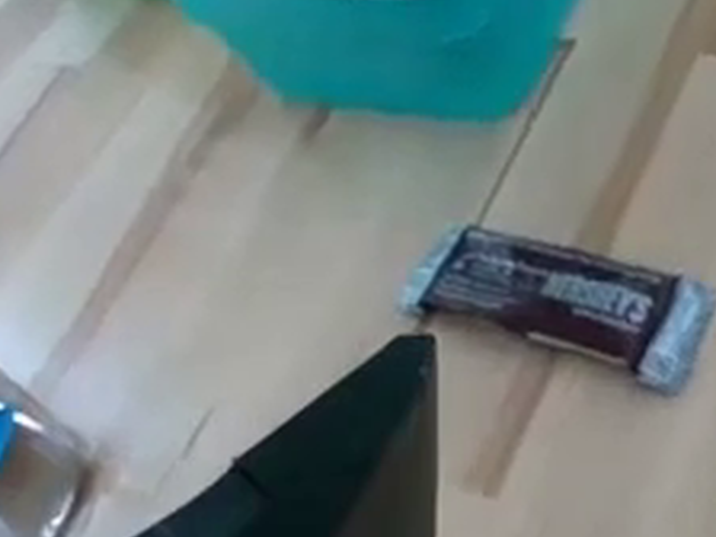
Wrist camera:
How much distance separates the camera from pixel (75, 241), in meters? 0.397 meters
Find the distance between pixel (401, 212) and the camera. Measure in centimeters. 33.5 centimeters
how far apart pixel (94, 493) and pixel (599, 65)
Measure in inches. 8.1 inches
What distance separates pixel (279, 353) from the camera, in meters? 0.326 meters
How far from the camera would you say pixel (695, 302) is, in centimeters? 26.6 centimeters
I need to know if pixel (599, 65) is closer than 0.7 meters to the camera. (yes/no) Yes
